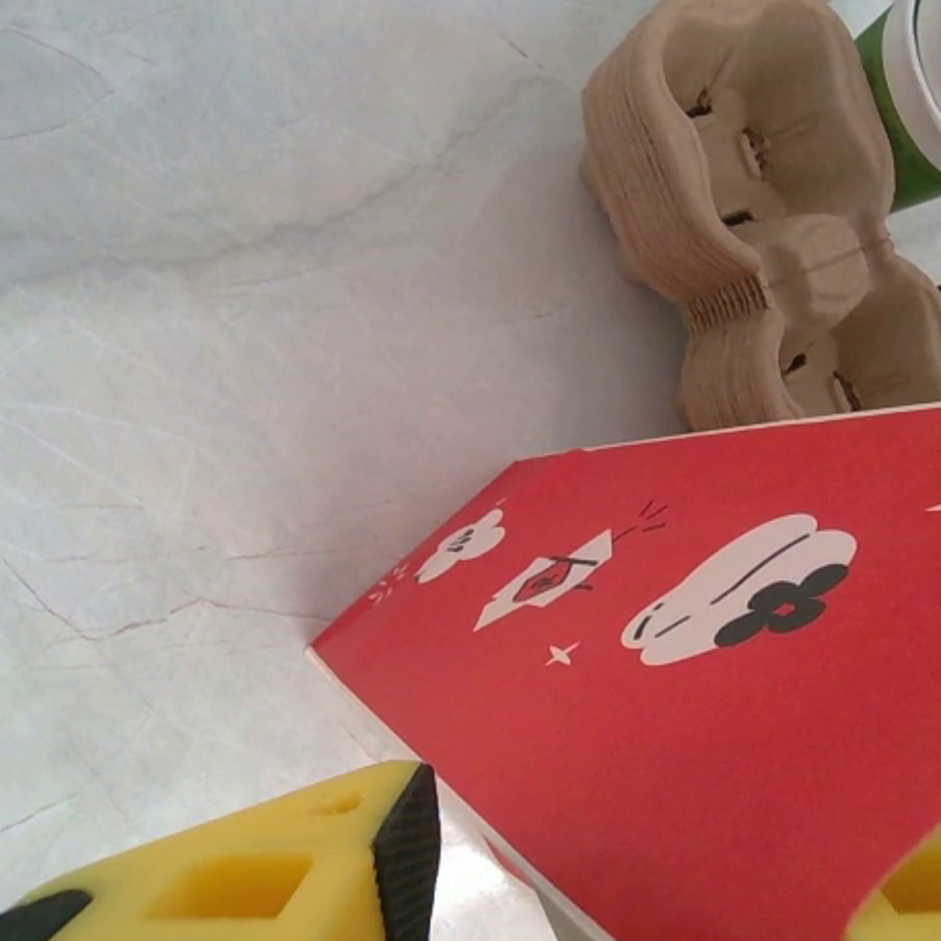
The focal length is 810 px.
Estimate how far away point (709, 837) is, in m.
0.08
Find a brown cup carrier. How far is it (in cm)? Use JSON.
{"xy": [736, 159], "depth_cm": 33.2}
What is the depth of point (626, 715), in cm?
11.1
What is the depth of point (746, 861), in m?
0.08
